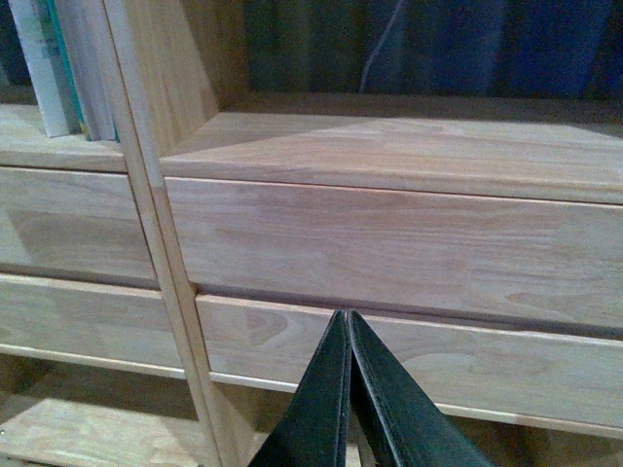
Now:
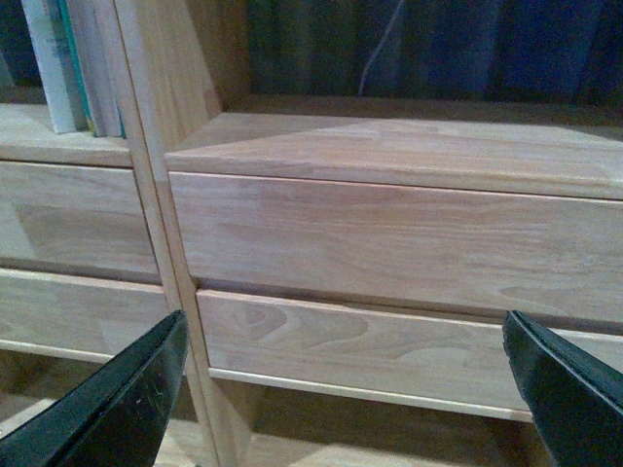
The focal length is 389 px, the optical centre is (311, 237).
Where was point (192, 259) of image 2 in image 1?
[190, 265]
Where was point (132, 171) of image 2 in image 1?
[127, 176]
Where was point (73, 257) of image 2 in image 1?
[69, 263]
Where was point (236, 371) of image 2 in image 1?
[237, 375]
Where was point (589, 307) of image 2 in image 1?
[598, 314]
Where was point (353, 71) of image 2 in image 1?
[354, 66]
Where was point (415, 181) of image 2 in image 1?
[419, 186]
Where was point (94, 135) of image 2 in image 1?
[88, 139]
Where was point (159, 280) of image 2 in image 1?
[157, 286]
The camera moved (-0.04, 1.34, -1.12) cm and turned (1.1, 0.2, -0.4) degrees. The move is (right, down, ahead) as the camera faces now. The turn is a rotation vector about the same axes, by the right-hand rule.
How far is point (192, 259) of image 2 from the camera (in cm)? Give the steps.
In image 1: (190, 265)
Lens distortion: small
Corrected for the turn = (190, 265) rotated by (-1.1, -0.2, 0.4) degrees = (188, 272)
Disparity in y = 272 − 259 = 13 px
Pixels from centre = 272 − 237 = 35 px
Depth = (focal length × move down − pixels from centre × move ahead) ÷ disparity = (389 × 1.34 − 35 × (-1.12)) ÷ 13 = (521.26 − (-39.2)) ÷ 13 = 560.46 ÷ 13 = 43.1 cm
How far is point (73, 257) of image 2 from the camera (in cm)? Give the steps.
In image 1: (69, 263)
Lens distortion: small
Corrected for the turn = (69, 263) rotated by (-1.1, -0.2, 0.4) degrees = (67, 269)
Disparity in y = 269 − 257 = 12 px
Pixels from centre = 269 − 237 = 32 px
Depth = (focal length × move down − pixels from centre × move ahead) ÷ disparity = (389 × 1.34 − 32 × (-1.12)) ÷ 12 = (521.26 − (-35.84)) ÷ 12 = 557.1 ÷ 12 = 46.4 cm
